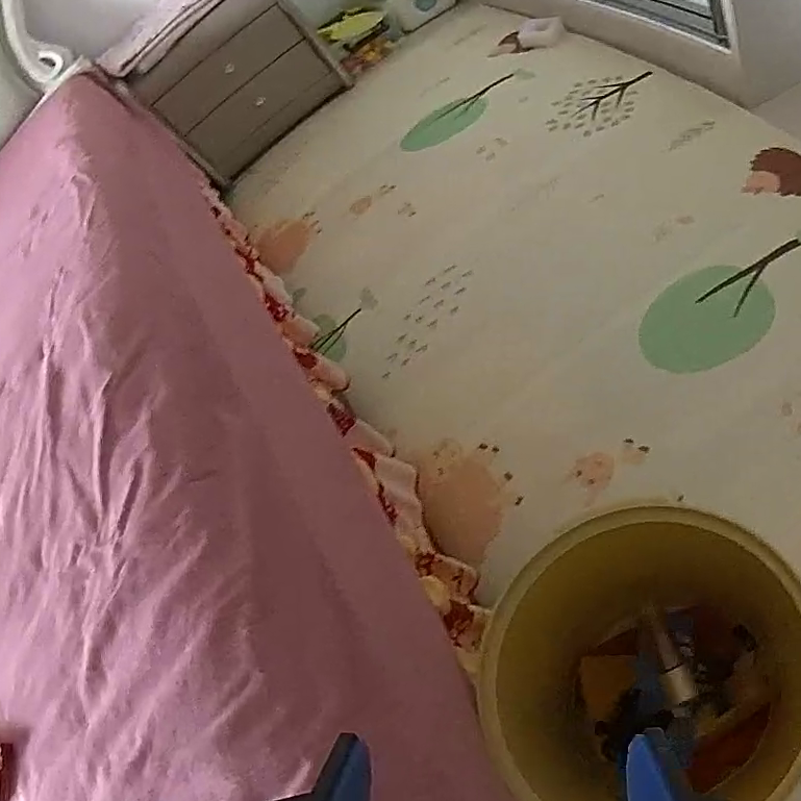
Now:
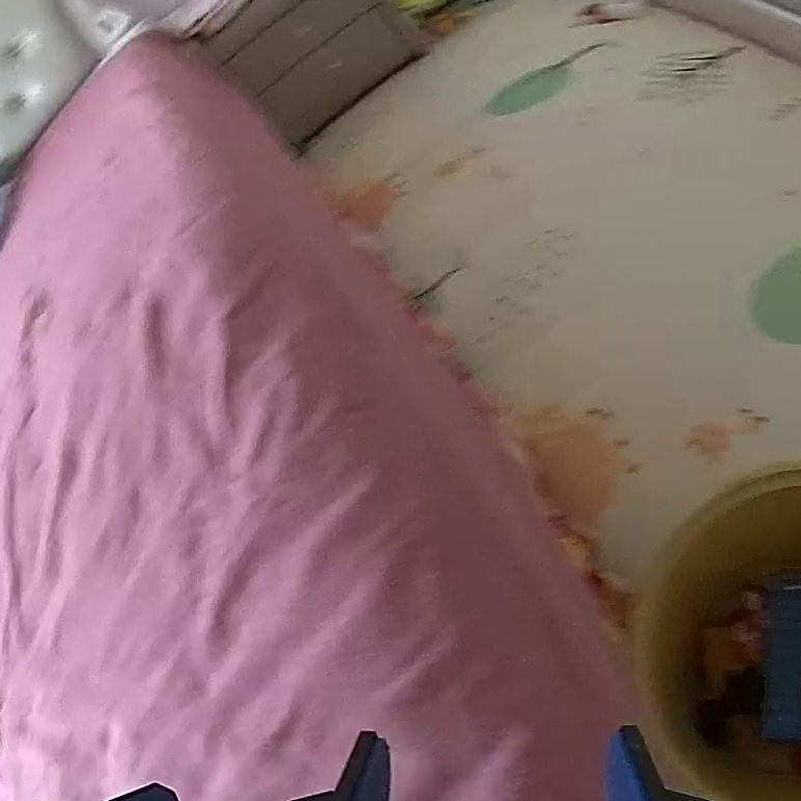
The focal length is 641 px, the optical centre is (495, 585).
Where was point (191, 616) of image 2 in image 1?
[75, 659]
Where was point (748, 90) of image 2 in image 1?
[654, 115]
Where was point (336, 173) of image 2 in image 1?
[259, 211]
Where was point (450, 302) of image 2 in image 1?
[354, 341]
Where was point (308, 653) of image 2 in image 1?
[157, 694]
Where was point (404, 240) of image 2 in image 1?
[316, 279]
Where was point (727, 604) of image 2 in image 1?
[600, 632]
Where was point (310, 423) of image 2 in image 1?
[164, 491]
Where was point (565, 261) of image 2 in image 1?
[463, 298]
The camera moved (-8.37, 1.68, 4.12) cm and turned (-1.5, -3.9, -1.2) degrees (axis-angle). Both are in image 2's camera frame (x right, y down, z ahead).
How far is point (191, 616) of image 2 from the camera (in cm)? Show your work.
In image 1: (75, 659)
Lens distortion: too large to triangulate
Depth ≈ 34.7 cm
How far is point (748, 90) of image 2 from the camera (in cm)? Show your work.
In image 1: (654, 115)
Lens distortion: too large to triangulate
Depth ≈ 81.0 cm
